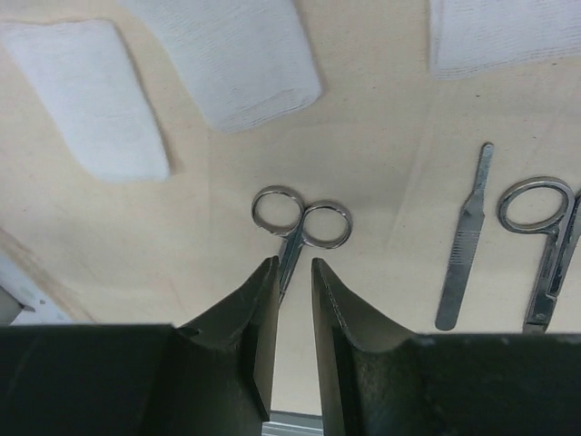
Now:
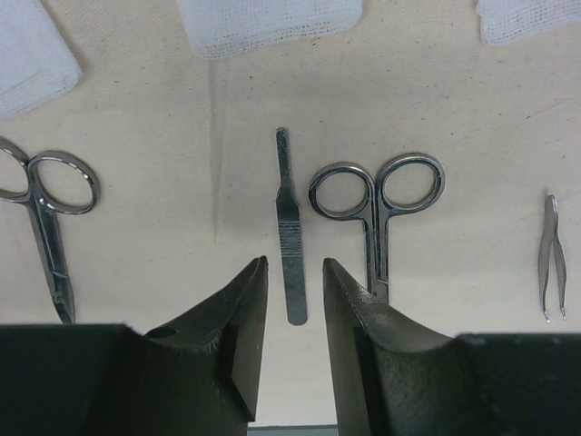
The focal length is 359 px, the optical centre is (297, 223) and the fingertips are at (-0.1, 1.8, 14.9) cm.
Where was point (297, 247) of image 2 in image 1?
[468, 256]
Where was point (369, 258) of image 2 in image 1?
[546, 272]
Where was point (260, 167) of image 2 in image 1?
[456, 178]
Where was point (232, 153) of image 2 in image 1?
[433, 164]
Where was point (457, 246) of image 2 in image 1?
out of view
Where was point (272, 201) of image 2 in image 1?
[457, 210]
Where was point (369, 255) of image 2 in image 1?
[546, 269]
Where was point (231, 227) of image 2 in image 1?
[409, 233]
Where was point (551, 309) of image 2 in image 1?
out of view
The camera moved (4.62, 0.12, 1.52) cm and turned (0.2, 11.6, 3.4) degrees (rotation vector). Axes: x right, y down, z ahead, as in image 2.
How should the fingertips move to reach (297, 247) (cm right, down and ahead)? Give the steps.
In image 1: (468, 256)
Lens distortion: small
Without the rotation = (468, 256) rotated by (-0.2, -11.6, -3.4) degrees = (387, 247)
Shift in x = 387 − 297 = 90 px
Pixels from centre = 387 − 297 = 90 px
Depth = (focal length × move right − pixels from centre × move ahead) / shift = (359 × 4.62 − 90 × 1.52) / 90 = (1658.58 − 136.8) / 90 = 1521.78 / 90 = 16.9 cm
Right of the camera = (x − centre x) × depth / focal length = (297 − 297) × 16.9 / 359 = 0.0 cm
Down from the camera = (y − centre y) × depth / focal length = (247 − 223) × 16.9 / 359 = 1.1 cm
Offset = (right, down, depth) − fingertips = (0.0, 1.1, 16.9) − (-0.1, 1.8, 14.9) = (0.1, -0.7, 2.0) cm
Between the fingers? no
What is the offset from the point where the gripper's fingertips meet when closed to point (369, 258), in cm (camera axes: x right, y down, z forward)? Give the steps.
In image 1: (546, 272)
Lens distortion: small
Without the rotation = (546, 272) rotated by (-0.2, -11.6, -3.4) degrees = (453, 257)
Shift in x = 453 − 369 = 84 px
Pixels from centre = 453 − 297 = 156 px
Depth = (focal length × move right − pixels from centre × move ahead) / shift = (359 × 4.62 − 156 × 1.52) / 84 = (1658.58 − 237.12) / 84 = 1421.46 / 84 = 16.9 cm
Right of the camera = (x − centre x) × depth / focal length = (369 − 297) × 16.9 / 359 = 3.4 cm
Down from the camera = (y − centre y) × depth / focal length = (258 − 223) × 16.9 / 359 = 1.6 cm
Offset = (right, down, depth) − fingertips = (3.4, 1.6, 16.9) − (-0.1, 1.8, 14.9) = (3.5, -0.2, 2.0) cm
Between the fingers? maybe
